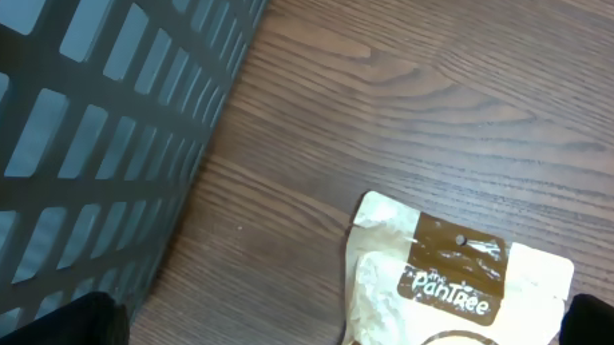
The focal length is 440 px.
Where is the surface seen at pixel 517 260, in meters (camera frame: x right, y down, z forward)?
(0.151, 0.063, 0.304)

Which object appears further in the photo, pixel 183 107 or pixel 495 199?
pixel 495 199

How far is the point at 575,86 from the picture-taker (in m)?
0.31

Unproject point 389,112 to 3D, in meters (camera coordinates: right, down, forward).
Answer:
(0.063, -0.045, 0.324)

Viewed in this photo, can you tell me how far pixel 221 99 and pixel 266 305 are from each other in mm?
155

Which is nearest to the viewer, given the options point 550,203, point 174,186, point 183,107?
point 183,107

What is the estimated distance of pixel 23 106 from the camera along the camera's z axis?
0.13 metres

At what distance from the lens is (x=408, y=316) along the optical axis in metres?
0.30

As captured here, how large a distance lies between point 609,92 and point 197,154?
0.30 metres

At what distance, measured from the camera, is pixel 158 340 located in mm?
334

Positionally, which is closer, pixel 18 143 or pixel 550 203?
pixel 18 143

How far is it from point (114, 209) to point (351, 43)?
0.684ft

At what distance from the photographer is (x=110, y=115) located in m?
0.17

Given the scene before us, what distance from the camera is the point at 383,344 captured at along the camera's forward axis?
11.44 inches

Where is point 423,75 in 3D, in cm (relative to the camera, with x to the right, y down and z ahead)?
(8.8, -7.3, 32.4)

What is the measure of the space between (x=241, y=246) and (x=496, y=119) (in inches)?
8.41

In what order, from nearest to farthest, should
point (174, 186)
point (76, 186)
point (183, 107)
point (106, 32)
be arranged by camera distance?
1. point (106, 32)
2. point (76, 186)
3. point (183, 107)
4. point (174, 186)

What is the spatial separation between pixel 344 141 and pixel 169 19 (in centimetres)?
16.9

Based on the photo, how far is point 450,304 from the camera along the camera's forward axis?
29.5 cm

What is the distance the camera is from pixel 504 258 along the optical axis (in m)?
0.30

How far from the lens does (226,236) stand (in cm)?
33.2

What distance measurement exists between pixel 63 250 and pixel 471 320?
0.823 feet

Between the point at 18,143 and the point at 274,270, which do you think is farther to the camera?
the point at 274,270
